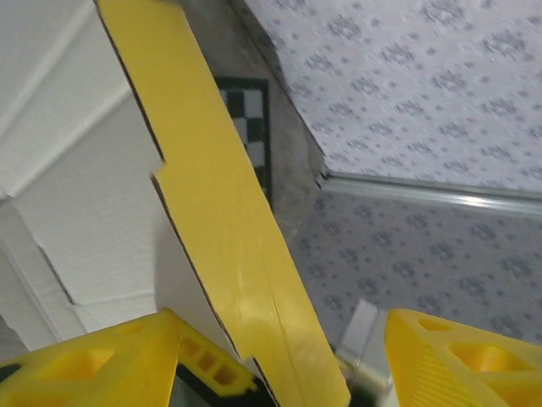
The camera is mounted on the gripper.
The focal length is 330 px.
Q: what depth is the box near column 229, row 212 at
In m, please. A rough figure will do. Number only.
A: 0.08
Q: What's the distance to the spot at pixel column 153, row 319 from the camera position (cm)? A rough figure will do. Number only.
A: 8
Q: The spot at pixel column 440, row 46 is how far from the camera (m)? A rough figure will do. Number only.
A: 0.44
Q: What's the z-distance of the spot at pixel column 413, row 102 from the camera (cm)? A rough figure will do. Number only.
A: 55
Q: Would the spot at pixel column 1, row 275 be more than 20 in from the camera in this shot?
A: no
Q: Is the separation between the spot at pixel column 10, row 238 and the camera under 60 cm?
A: yes
